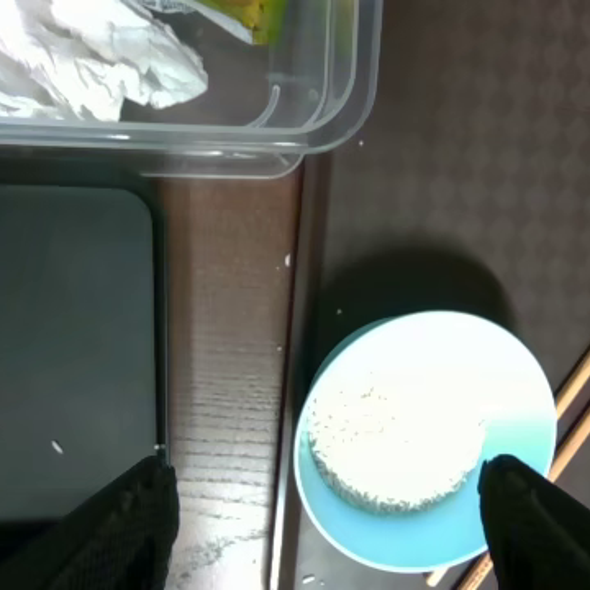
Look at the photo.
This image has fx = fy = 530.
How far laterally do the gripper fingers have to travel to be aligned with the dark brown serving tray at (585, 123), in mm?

133 mm right.

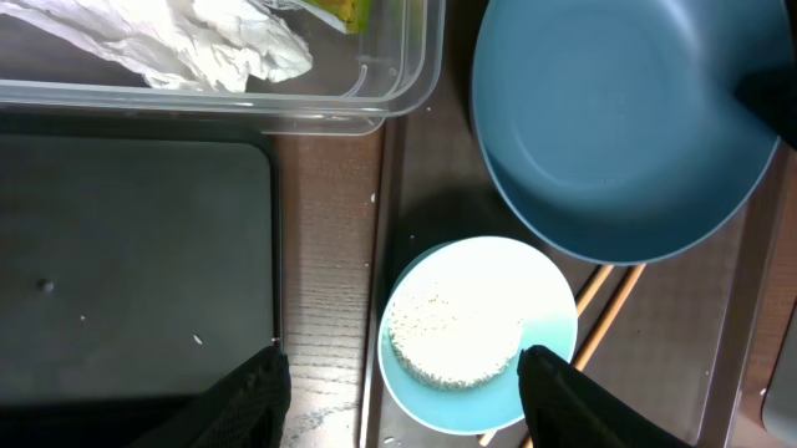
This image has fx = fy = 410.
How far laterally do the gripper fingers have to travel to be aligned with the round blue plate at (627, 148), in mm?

157 mm right.

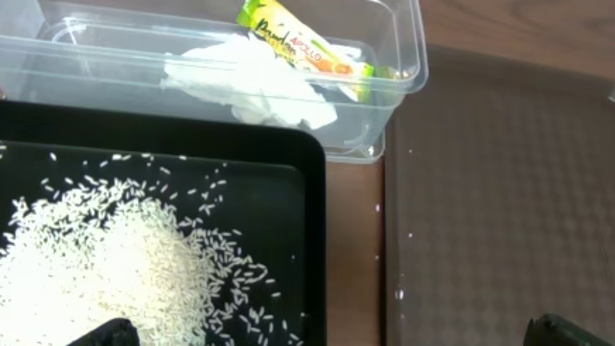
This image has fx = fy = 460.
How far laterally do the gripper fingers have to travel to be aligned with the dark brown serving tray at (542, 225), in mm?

187 mm right.

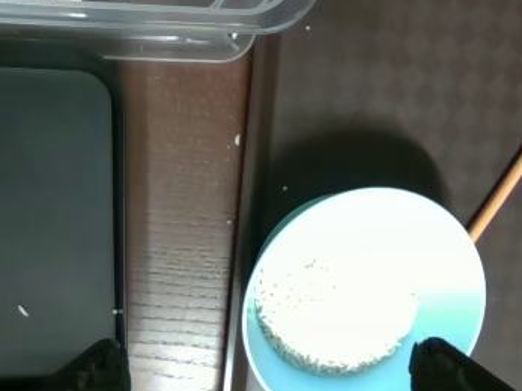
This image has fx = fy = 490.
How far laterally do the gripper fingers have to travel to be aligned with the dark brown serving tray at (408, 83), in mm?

75 mm right.

